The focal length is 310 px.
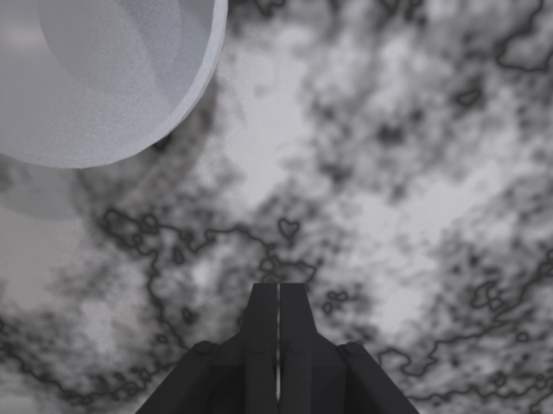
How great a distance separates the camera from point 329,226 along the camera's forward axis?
0.476 feet

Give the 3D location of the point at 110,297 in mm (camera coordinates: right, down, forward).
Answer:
(-87, 48, 161)

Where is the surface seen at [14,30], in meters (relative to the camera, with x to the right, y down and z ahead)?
(-0.100, -0.067, 0.117)

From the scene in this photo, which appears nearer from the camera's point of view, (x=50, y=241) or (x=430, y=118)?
(x=430, y=118)

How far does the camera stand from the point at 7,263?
157mm

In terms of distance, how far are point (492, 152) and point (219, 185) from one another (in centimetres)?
12.1

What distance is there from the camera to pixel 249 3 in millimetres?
120

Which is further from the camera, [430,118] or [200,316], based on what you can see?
[200,316]

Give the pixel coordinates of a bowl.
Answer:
(101, 75)

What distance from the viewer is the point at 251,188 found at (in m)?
0.141

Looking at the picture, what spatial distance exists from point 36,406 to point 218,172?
0.186 metres

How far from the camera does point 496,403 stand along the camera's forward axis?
171 mm

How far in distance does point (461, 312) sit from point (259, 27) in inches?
6.50

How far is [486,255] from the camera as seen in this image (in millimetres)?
147

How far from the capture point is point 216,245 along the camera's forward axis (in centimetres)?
15.0

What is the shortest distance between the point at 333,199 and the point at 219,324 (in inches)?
3.55

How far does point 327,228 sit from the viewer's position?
14.6 centimetres

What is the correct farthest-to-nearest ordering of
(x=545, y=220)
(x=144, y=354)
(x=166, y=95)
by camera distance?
(x=144, y=354), (x=545, y=220), (x=166, y=95)
